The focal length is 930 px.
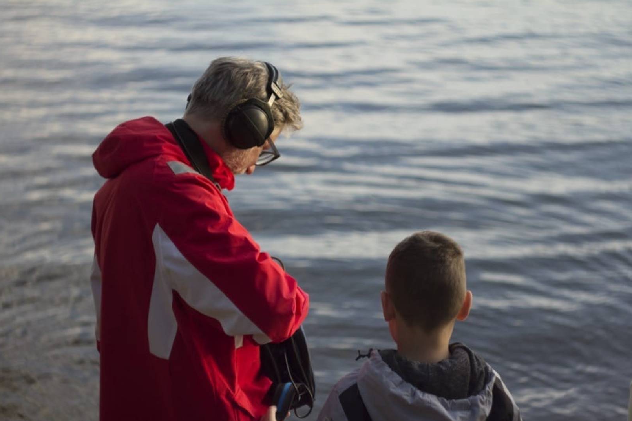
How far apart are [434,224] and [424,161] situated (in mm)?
1638

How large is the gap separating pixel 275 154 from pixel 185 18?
47.4ft

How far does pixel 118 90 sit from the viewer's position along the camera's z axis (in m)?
11.6

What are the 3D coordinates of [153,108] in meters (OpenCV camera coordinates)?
(-1.82, -1.14, 10.46)

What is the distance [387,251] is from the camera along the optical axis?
6.72 m

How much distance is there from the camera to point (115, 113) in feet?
34.2

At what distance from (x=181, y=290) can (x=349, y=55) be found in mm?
11367

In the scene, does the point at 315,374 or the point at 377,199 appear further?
the point at 377,199

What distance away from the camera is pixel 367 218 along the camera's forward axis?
7343 mm

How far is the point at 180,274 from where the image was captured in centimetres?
262

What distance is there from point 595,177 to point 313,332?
3.88 m

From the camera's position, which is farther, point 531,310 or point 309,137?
point 309,137

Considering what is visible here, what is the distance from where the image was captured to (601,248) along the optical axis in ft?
22.5

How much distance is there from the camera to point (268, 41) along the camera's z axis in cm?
1424

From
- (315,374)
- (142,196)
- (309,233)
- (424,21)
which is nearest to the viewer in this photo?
(142,196)

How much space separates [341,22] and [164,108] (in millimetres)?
6951

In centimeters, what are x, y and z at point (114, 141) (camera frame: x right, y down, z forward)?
(-60, -20, 277)

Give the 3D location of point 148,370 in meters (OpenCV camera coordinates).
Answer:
(-0.50, 0.48, 2.81)

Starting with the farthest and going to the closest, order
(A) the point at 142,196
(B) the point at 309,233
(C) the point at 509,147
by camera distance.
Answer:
(C) the point at 509,147
(B) the point at 309,233
(A) the point at 142,196

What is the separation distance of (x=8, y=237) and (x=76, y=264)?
803 millimetres

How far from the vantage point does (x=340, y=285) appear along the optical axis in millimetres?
6222

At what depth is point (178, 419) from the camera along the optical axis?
110 inches

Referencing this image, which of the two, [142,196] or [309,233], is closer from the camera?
[142,196]
